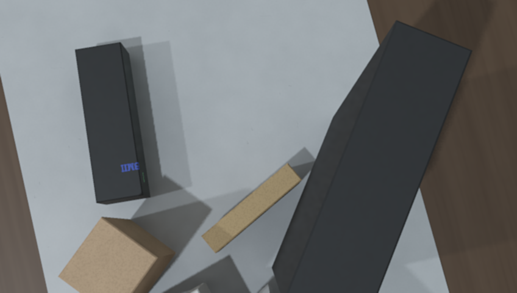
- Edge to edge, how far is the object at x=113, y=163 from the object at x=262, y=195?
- 2 in
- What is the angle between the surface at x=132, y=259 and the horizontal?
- 0°
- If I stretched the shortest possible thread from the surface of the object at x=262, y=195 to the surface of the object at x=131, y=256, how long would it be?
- 1 in
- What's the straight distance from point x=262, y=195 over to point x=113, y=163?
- 4 in
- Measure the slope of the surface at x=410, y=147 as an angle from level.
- 0°
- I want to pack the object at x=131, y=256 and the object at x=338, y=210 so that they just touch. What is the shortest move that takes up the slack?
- 3 in
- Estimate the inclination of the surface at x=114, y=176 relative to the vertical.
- 90°
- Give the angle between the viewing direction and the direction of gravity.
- 7°
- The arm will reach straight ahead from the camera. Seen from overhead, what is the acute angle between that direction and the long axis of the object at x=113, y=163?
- 9°
